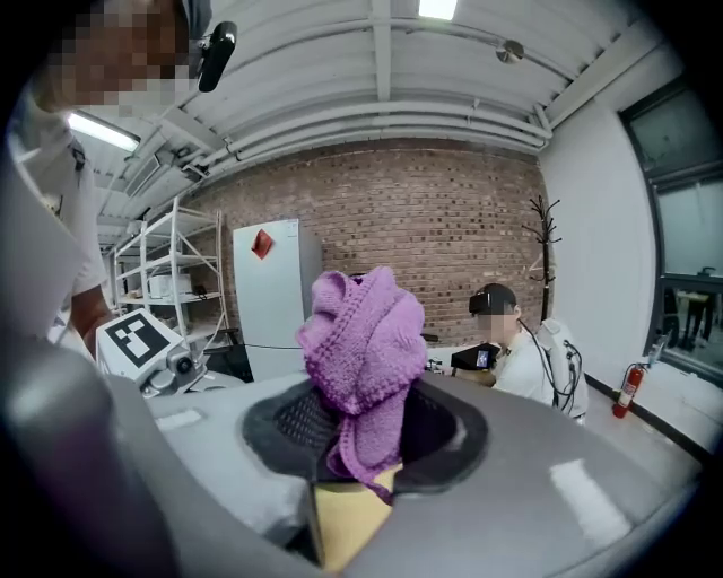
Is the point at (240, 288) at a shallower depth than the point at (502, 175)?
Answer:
yes
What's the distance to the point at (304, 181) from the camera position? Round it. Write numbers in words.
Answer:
five feet
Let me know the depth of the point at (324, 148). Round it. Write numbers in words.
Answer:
five feet
